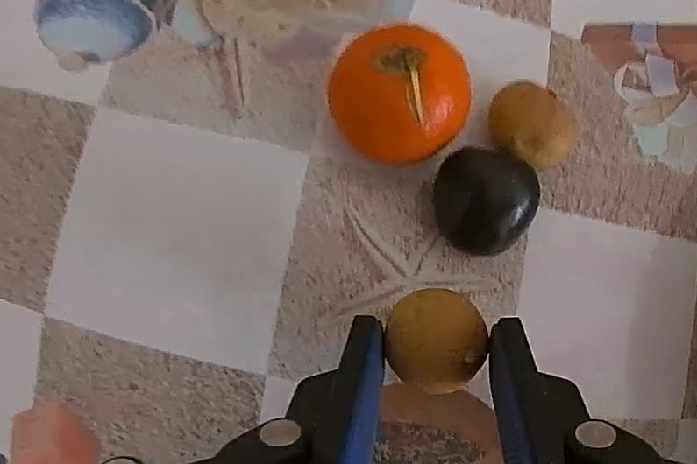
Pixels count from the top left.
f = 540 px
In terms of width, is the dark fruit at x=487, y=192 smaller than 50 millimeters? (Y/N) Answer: Y
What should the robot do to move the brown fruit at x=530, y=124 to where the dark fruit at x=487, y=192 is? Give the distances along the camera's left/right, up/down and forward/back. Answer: 13 millimeters to the left, 18 millimeters down, 7 millimeters back
